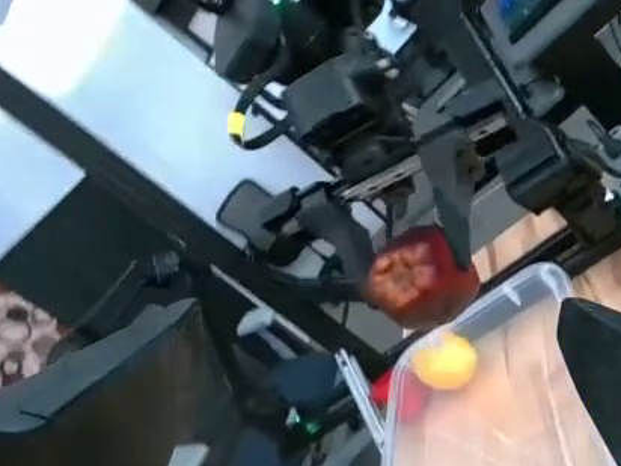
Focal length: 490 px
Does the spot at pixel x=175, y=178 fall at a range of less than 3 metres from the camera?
No.

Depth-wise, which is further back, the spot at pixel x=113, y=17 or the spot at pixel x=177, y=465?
The spot at pixel x=113, y=17.

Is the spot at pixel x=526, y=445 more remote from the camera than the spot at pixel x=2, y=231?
No.

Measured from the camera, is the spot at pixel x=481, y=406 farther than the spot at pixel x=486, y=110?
Yes.

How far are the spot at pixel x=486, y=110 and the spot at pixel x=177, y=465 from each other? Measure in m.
1.65 metres.

